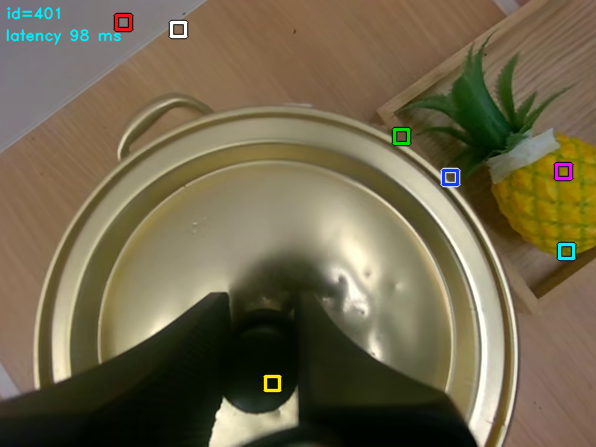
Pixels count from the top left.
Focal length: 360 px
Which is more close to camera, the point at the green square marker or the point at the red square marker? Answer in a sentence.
Of the two, the point at the green square marker and the point at the red square marker, the one nearest the camera is the point at the green square marker.
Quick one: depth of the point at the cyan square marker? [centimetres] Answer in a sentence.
From the lens, the point at the cyan square marker is about 19.9 cm away.
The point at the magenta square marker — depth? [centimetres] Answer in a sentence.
The point at the magenta square marker is at a depth of 18.3 cm.
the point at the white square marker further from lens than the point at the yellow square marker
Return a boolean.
true
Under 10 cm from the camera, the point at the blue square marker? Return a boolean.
false
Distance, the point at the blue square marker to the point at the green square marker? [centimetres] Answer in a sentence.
Going straight from the point at the blue square marker to the point at the green square marker covers 4.5 cm.
